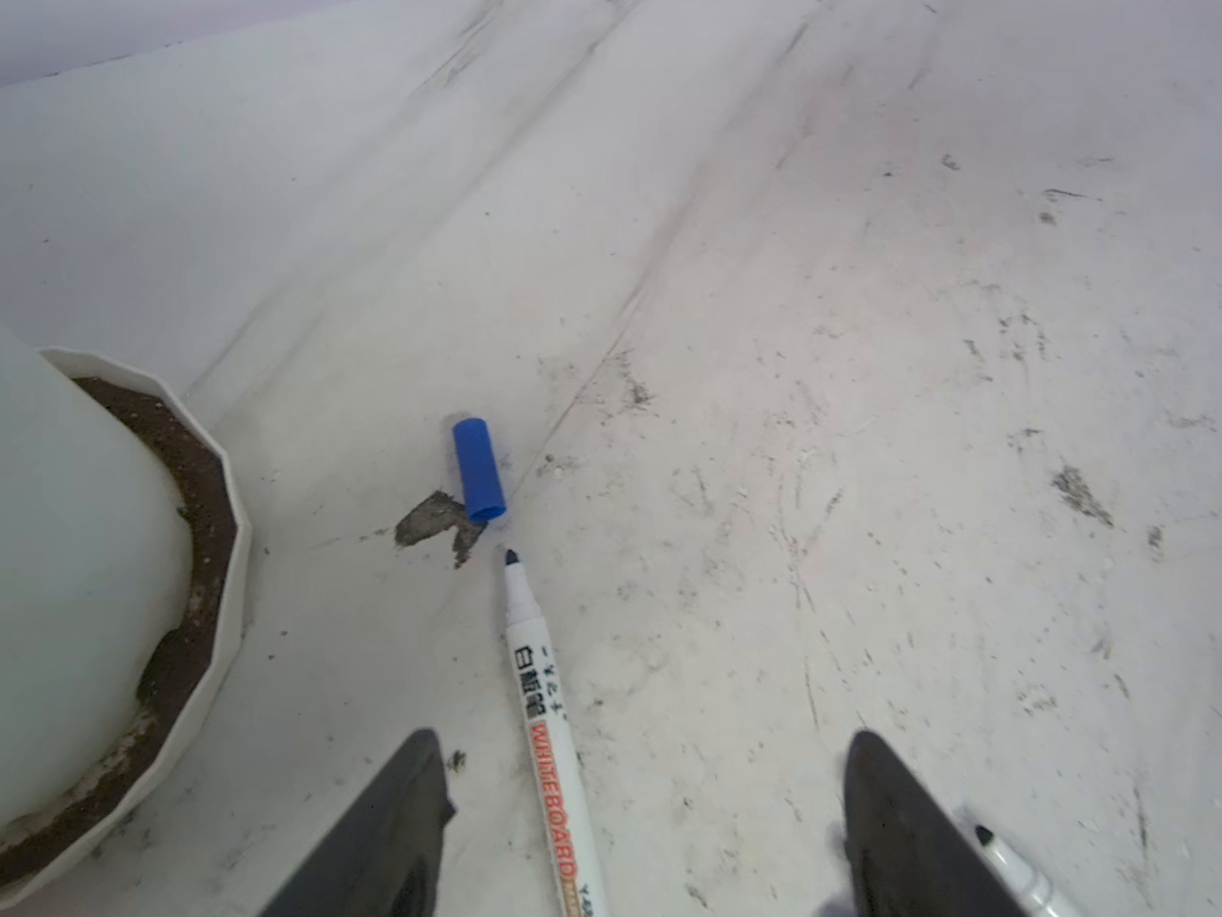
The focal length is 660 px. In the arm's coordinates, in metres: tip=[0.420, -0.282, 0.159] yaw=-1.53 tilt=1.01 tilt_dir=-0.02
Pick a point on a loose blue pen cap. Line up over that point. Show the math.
Loose blue pen cap: pixel (479, 482)
Spot straight below the gripper: (617, 794)
Error right in the image ≈ -0.052 m
Error up in the image ≈ 0.091 m
Image right, in the arm's axes = (cos(yaw), sin(yaw)) = (cos(-1.53), sin(-1.53)) = (0.041, -0.999)
Image up, in the arm's axes = (-sin(yaw), cos(yaw)) = (0.999, 0.041)
Move = error right × image right + error up × image up = -0.052 × (0.041, -0.999) + 0.091 × (0.999, 0.041) = (0.089, 0.056) m
Goal = tip + move = (0.420, -0.282) + (0.089, 0.056) = (0.509, -0.226) m
Length of the move = √(0.089² + 0.056²) = 0.105 m
Lined up before moving (within 0.02 m)? 0.105 ≥ 0.02, so no
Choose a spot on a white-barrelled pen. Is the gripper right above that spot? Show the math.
White-barrelled pen: pixel (547, 751)
Spot straight below the gripper: (617, 794)
Error right in the image ≈ -0.023 m
Error up in the image ≈ 0.011 m
Image right, in the arm's axes = (cos(yaw), sin(yaw)) = (cos(-1.53), sin(-1.53)) = (0.041, -0.999)
Image up, in the arm's axes = (-sin(yaw), cos(yaw)) = (0.999, 0.041)
Move = error right × image right + error up × image up = -0.023 × (0.041, -0.999) + 0.011 × (0.999, 0.041) = (0.010, 0.023) m
Goal = tip + move = (0.420, -0.282) + (0.010, 0.023) = (0.430, -0.259) m
Length of the move = √(0.010² + 0.023²) = 0.025 m
Lined up (within 0.02 m)? 0.025 ≥ 0.02, so no
